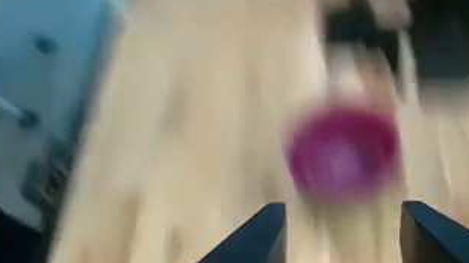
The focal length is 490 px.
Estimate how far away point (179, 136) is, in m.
0.63
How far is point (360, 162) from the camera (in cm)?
54.2
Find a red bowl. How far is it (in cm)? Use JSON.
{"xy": [345, 144], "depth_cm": 55.1}
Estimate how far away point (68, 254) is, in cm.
55.4
